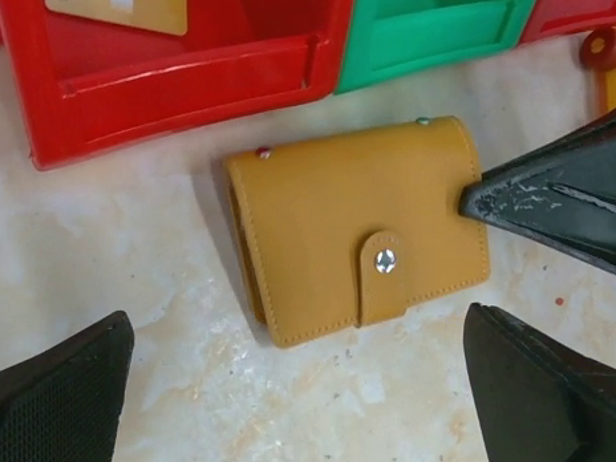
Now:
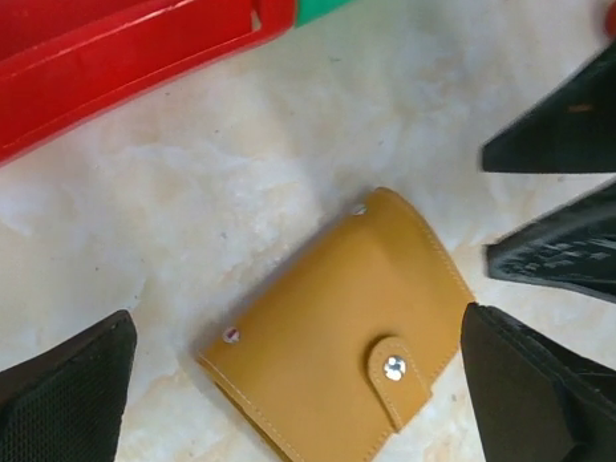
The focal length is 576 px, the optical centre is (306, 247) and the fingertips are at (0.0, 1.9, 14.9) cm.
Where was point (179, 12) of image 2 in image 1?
[243, 62]
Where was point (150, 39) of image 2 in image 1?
[216, 79]
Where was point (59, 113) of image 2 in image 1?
[133, 125]
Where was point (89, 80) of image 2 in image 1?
[162, 102]
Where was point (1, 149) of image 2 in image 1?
[82, 145]
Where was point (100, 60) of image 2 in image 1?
[174, 88]
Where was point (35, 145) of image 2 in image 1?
[108, 149]
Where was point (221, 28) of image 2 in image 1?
[274, 82]
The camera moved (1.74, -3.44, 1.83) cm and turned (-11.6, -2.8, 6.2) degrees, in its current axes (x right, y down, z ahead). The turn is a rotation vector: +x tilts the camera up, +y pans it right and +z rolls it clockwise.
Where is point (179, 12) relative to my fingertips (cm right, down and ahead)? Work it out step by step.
In image 1: (243, 62)
Lens distortion: small
Without the rotation = (243, 62) rotated by (11.6, 2.8, -6.2) degrees = (239, -69)
Shift in y = -69 − 12 = -81 px
Pixels from centre = -69 − 247 = -316 px
Depth = (focal length × move down − pixels from centre × move ahead) / shift = (576 × (-3.44) − (-316) × 1.83) / (-81) = (-1981.44 − (-578.28)) / (-81) = -1403.16 / (-81) = 17.3 cm
Right of the camera = (x − centre x) × depth / focal length = (179 − 306) × 17.3 / 576 = -3.8 cm
Down from the camera = (y − centre y) × depth / focal length = (12 − 247) × 17.3 / 576 = -7.1 cm
Offset = (right, down, depth) − fingertips = (-3.8, -7.1, 17.3) − (0.0, 1.9, 14.9) = (-3.8, -9.0, 2.4) cm
Is that point where the fingertips would close? no
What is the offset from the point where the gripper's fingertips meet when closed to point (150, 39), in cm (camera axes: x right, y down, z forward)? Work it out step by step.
In image 1: (216, 79)
Lens distortion: small
Without the rotation = (216, 79) rotated by (11.6, 2.8, -6.2) degrees = (213, -45)
Shift in y = -45 − 39 = -84 px
Pixels from centre = -45 − 247 = -292 px
Depth = (focal length × move down − pixels from centre × move ahead) / shift = (576 × (-3.44) − (-292) × 1.83) / (-84) = (-1981.44 − (-534.36)) / (-84) = -1447.08 / (-84) = 17.2 cm
Right of the camera = (x − centre x) × depth / focal length = (150 − 306) × 17.2 / 576 = -4.7 cm
Down from the camera = (y − centre y) × depth / focal length = (39 − 247) × 17.2 / 576 = -6.2 cm
Offset = (right, down, depth) − fingertips = (-4.7, -6.2, 17.2) − (0.0, 1.9, 14.9) = (-4.7, -8.1, 2.3) cm
Is that point where the fingertips would close? no
